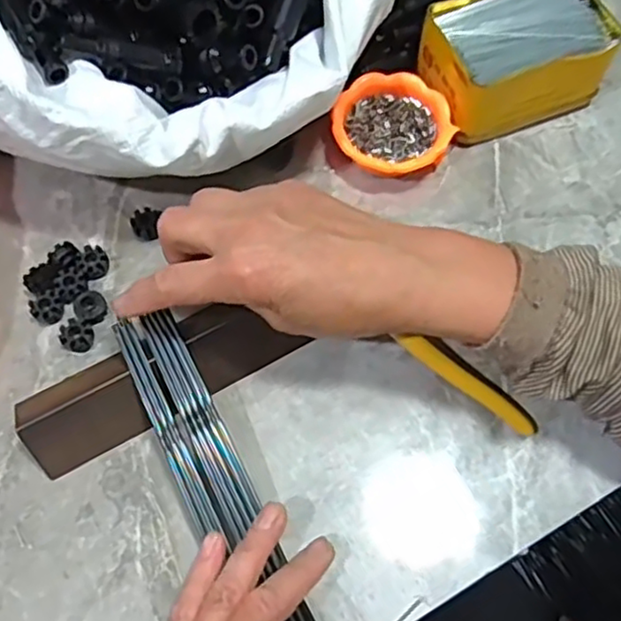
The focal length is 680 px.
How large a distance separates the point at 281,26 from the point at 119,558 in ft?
1.018

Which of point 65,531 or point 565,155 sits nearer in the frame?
point 65,531

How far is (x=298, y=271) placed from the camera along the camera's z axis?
319mm

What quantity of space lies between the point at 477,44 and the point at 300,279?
0.234 m

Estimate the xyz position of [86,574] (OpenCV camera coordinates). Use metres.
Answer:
(-0.117, 0.138, 0.354)

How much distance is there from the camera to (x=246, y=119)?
14.46 inches

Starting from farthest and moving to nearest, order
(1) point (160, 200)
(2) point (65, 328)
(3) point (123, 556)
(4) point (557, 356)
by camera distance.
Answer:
1. (1) point (160, 200)
2. (2) point (65, 328)
3. (3) point (123, 556)
4. (4) point (557, 356)

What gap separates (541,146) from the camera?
1.552ft

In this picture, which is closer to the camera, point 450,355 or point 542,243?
point 450,355

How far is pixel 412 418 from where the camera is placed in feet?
1.285

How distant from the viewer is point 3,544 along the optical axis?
36.0cm

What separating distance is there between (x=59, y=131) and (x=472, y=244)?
0.712 feet

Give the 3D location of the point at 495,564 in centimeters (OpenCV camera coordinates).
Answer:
(9.6, 13.2, 36.0)

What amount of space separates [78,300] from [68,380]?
0.050m

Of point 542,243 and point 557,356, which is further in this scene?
point 542,243

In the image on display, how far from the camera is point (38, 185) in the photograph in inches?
17.84

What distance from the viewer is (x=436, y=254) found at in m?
0.327

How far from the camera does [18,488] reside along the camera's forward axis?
0.372 m

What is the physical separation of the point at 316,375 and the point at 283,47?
0.639 feet

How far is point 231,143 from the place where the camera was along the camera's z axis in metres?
0.380

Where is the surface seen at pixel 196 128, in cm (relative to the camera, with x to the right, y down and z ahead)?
(-6.2, -9.8, 36.2)

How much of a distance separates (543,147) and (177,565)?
357mm

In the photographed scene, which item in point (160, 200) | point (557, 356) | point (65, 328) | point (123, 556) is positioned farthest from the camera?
point (160, 200)
